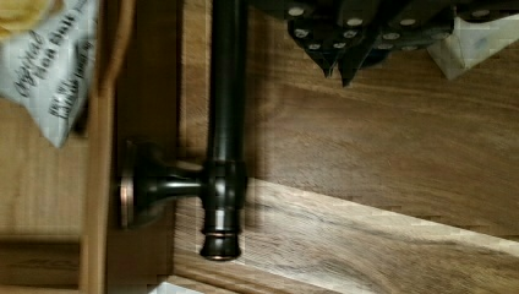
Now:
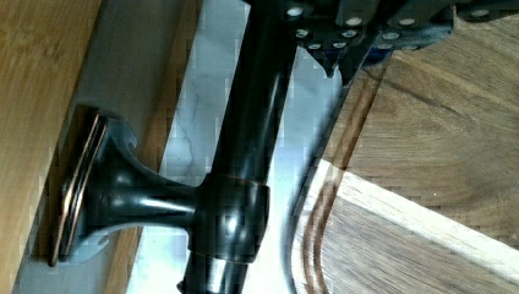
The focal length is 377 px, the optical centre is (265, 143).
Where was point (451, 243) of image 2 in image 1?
hidden
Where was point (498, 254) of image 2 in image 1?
hidden
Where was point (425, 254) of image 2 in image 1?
hidden
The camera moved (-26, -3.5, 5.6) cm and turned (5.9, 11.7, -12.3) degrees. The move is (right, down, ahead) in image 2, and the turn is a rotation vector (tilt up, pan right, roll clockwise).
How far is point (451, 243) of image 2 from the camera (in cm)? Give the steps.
Match in image 1: hidden, so can't triangulate
Depth ≈ 20.9 cm
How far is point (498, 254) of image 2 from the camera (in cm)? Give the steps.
Match in image 1: hidden, so can't triangulate
Depth ≈ 21.1 cm
